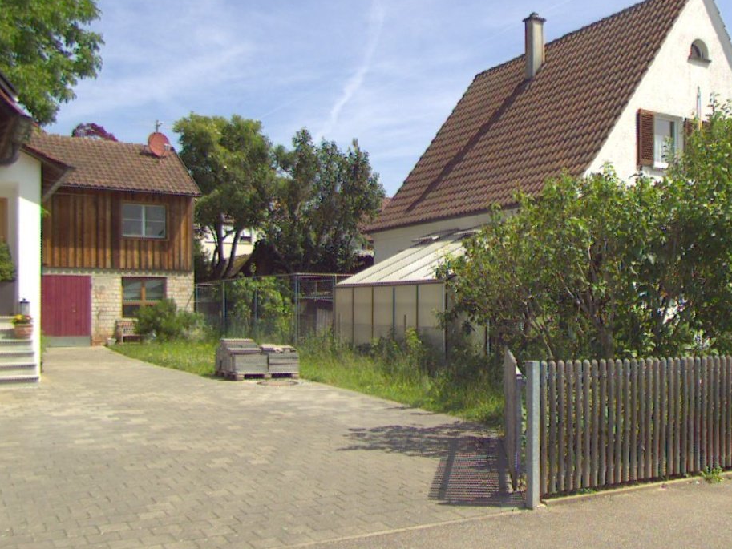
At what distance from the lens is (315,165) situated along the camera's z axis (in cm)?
2570

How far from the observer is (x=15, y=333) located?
13.6 m

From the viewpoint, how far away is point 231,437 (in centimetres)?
833

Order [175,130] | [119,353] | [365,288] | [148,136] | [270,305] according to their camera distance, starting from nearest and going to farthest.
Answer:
[365,288]
[119,353]
[270,305]
[148,136]
[175,130]

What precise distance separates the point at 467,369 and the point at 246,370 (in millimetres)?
4718

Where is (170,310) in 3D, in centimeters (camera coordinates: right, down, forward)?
(-610, 112, 2535)

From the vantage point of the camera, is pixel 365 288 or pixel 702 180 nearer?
pixel 702 180

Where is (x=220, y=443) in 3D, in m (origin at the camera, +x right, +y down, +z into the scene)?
(-1.47, 1.66, 8.12)

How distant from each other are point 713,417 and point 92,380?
31.7 feet

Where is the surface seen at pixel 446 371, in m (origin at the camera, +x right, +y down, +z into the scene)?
(1.34, 1.53, 12.83)

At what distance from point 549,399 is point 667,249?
13.0 ft

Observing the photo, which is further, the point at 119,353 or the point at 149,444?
the point at 119,353

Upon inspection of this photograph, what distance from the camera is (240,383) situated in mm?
13141

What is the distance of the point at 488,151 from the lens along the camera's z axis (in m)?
21.1

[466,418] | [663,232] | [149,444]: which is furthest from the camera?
[466,418]

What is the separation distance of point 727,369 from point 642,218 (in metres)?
2.08

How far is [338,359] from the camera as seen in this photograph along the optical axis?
608 inches

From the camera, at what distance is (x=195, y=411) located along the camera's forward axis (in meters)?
10.2

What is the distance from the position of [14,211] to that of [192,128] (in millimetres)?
16725

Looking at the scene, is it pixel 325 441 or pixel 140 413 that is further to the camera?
pixel 140 413

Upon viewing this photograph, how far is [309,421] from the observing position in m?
9.57

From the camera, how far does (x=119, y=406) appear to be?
10.3 m

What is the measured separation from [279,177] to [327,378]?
20.0 meters
